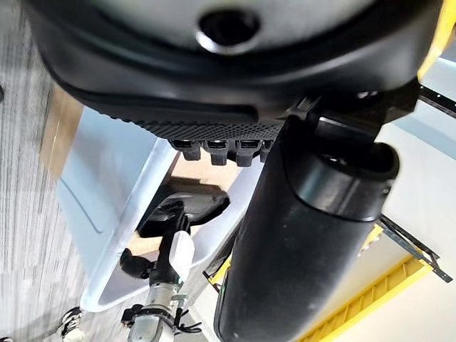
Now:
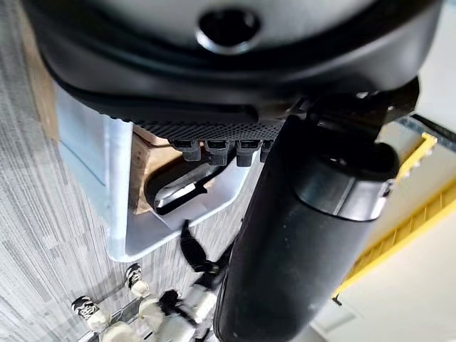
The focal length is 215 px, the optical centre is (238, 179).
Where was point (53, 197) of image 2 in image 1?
[20, 223]
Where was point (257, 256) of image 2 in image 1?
on the gripper
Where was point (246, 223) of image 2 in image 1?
on the gripper
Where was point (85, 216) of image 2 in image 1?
[43, 247]
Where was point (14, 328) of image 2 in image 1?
out of view
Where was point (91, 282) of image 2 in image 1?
[21, 321]
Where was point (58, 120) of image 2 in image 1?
[65, 161]
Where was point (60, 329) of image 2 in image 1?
out of view
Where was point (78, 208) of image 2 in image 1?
[40, 238]
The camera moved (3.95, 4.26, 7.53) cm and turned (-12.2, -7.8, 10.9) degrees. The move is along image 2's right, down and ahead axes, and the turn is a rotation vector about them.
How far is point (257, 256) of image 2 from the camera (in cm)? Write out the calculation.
Match in image 1: it moves with the camera, so can't triangulate
Estimated depth ≈ 6.5 cm
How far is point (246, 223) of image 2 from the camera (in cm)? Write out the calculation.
Match in image 1: it moves with the camera, so can't triangulate
Estimated depth ≈ 7.1 cm
